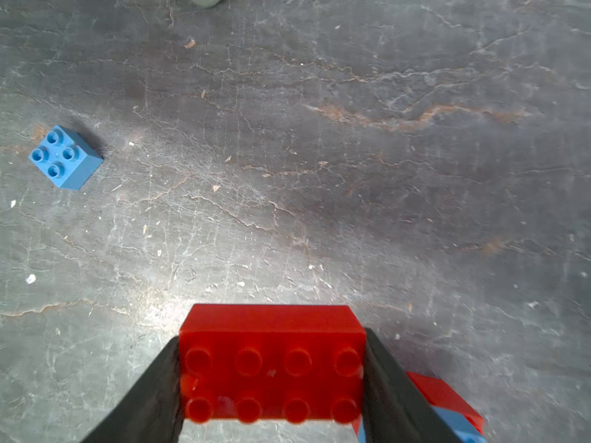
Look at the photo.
Of the two, pixel (184, 311) and pixel (504, 193), which one is farther back?
Pixel (504, 193).
Let me know the depth of pixel (253, 196). (Unit: cm)
20.2 centimeters.
does pixel (324, 44) sit further than 50 centimeters away from the lens
No.
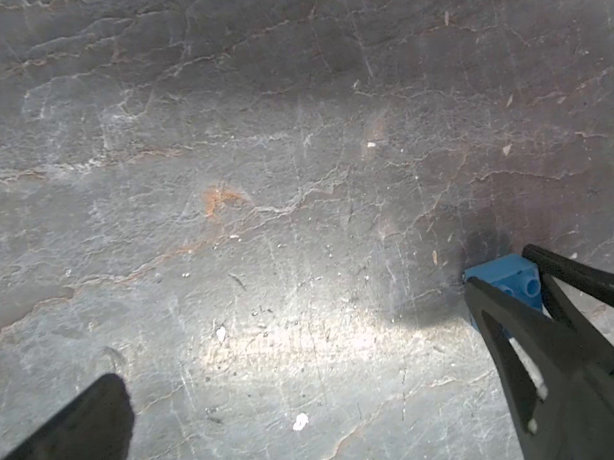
Of the two, pixel (31, 251) and pixel (462, 392), which one is farther back?
Pixel (462, 392).
Let me know the depth of pixel (61, 337). (Unit: cm)
20.1 centimeters.
does pixel (195, 41) sit further than 10 centimeters away from the lens
Yes.
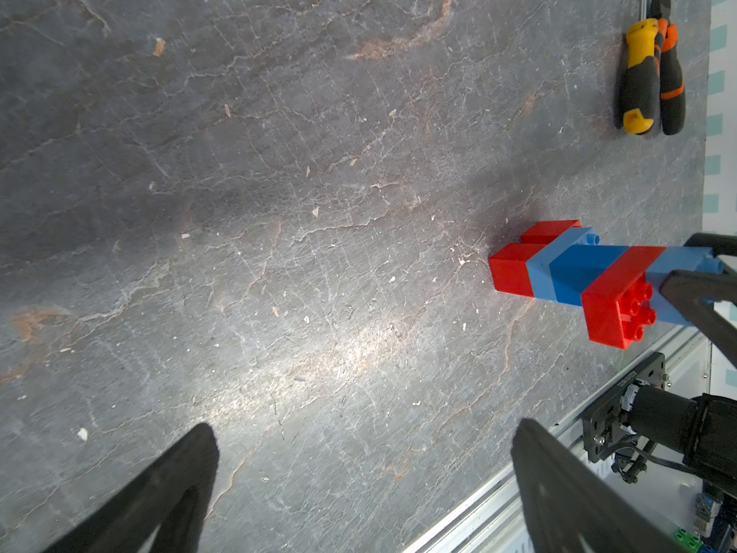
Of the two, pixel (293, 284) and pixel (511, 299), which one is farther back?
Pixel (511, 299).
Let me know the depth of pixel (3, 211). (Unit: cm)
13.3 centimeters.
does pixel (526, 435) sit further than 20 centimeters away from the lens
No.
